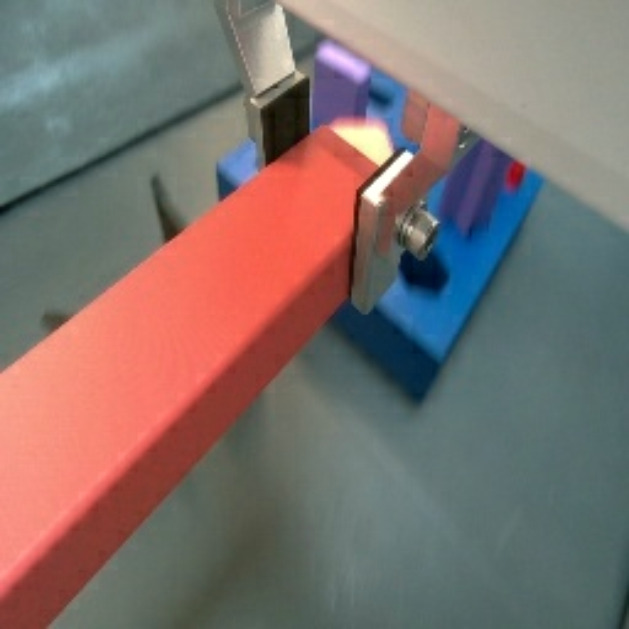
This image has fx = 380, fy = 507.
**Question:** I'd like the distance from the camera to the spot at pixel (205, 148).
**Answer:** 43.6 cm

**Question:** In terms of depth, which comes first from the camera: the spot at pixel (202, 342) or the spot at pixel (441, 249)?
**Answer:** The spot at pixel (202, 342)

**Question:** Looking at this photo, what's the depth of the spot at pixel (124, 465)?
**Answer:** 9.2 cm

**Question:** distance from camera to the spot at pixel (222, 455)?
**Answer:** 26.7 cm

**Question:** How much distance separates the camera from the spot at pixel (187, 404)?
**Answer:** 9.9 cm

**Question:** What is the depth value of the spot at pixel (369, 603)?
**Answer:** 22.9 cm

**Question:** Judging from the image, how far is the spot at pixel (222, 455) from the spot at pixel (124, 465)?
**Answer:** 18.2 cm

